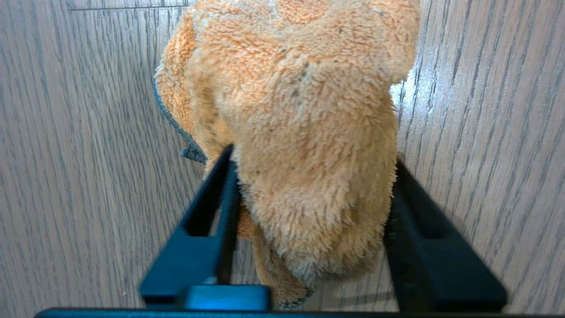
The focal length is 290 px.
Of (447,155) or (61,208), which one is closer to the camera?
(447,155)

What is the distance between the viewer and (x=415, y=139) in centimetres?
14.1

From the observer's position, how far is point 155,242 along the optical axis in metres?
0.180

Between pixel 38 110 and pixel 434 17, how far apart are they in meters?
0.221

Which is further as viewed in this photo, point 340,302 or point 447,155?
point 340,302

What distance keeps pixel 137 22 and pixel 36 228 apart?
0.518 feet

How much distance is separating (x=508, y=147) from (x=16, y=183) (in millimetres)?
291

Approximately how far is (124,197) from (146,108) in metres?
0.059

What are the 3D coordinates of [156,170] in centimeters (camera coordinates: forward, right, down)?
(16.6, -7.2, 0.8)

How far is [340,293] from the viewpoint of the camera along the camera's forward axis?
6.68 inches

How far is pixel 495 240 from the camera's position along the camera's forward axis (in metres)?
0.148

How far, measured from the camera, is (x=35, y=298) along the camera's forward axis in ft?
0.689

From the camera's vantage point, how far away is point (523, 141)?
0.134 metres

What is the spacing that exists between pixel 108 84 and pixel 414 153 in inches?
6.64

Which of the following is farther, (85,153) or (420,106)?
(85,153)

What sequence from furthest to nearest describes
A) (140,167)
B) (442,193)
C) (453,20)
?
(140,167), (442,193), (453,20)

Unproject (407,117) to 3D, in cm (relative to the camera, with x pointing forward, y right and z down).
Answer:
(13.9, 6.4, -2.0)

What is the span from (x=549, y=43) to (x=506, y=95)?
0.027 m

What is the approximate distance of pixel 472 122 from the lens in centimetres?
13.5

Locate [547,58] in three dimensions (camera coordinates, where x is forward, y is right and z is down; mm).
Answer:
(124, 122, -45)

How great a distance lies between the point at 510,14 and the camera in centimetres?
12.2

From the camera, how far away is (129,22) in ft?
0.480

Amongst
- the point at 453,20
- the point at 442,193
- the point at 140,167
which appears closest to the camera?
the point at 453,20
